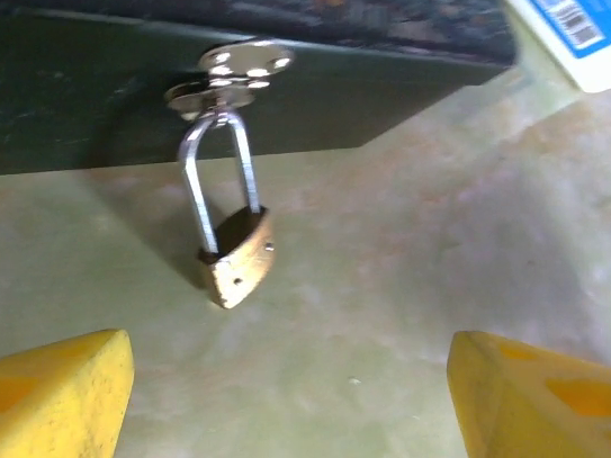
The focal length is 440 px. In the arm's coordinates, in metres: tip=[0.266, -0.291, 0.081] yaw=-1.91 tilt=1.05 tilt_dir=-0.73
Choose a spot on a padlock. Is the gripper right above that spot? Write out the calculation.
Padlock: at (235, 256)
Where the gripper would land: (176, 345)
Offset right in the image ≈ 0.008 m
Offset up in the image ≈ 0.026 m
Image right, in the arm's axes = (cos(yaw), sin(yaw)) = (cos(-1.91), sin(-1.91)) = (-0.333, -0.943)
Image up, in the arm's axes = (-sin(yaw), cos(yaw)) = (0.943, -0.333)
Move = offset right · image right + offset up · image up = 0.008 · (-0.333, -0.943) + 0.026 · (0.943, -0.333) = (0.022, -0.016) m
Goal = tip + move = (0.266, -0.291) + (0.022, -0.016) = (0.288, -0.307) m
Distance to move = √(0.022² + (-0.016)²) = 0.027 m
Lined up (within 0.02 m)? 0.027 ≥ 0.02, so no
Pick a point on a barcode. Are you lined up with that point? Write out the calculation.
Barcode: at (568, 14)
Where the gripper would land: (176, 345)
Offset right in the image ≈ 0.290 m
Offset up in the image ≈ 0.273 m
Image right, in the arm's axes = (cos(yaw), sin(yaw)) = (cos(-1.91), sin(-1.91)) = (-0.333, -0.943)
Image up, in the arm's axes = (-sin(yaw), cos(yaw)) = (0.943, -0.333)
Move = offset right · image right + offset up · image up = 0.290 · (-0.333, -0.943) + 0.273 · (0.943, -0.333) = (0.161, -0.364) m
Goal = tip + move = (0.266, -0.291) + (0.161, -0.364) = (0.427, -0.655) m
Distance to move = √(0.161² + (-0.364)²) = 0.398 m
Lined up (within 0.02 m)? 0.398 ≥ 0.02, so no
